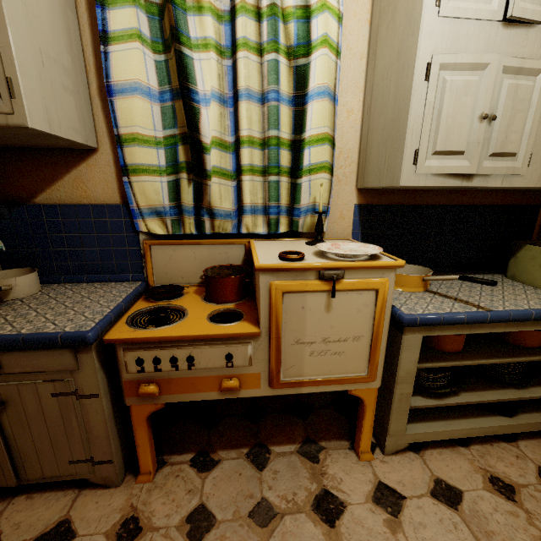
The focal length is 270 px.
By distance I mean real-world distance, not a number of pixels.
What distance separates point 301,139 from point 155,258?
1.05 metres

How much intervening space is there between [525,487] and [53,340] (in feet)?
7.09

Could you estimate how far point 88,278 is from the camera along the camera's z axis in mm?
1576

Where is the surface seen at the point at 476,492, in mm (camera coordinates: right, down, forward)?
(950, 1025, 1249)

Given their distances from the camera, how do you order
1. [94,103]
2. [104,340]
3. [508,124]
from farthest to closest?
[94,103]
[508,124]
[104,340]

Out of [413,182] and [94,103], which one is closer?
[413,182]

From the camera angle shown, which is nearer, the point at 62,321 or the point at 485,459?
the point at 62,321

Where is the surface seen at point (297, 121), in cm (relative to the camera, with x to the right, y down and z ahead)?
(14, -80, 145)

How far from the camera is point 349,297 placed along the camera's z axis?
1131mm

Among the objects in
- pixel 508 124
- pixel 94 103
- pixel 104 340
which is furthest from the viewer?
pixel 94 103

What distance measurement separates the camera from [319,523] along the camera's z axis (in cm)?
113

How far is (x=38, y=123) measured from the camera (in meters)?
1.01

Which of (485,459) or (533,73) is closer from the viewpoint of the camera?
(533,73)

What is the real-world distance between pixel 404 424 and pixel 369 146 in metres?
1.46

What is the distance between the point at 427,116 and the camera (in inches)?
43.9

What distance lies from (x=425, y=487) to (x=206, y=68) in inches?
88.3

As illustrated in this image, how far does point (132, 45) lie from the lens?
1.27 m

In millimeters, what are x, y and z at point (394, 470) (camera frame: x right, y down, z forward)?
(617, 995, 1347)

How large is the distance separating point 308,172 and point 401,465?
1.60m

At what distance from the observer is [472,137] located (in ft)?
3.76

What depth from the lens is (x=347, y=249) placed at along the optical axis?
4.31ft

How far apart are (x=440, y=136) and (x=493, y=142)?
0.25 meters

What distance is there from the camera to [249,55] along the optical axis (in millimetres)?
1345
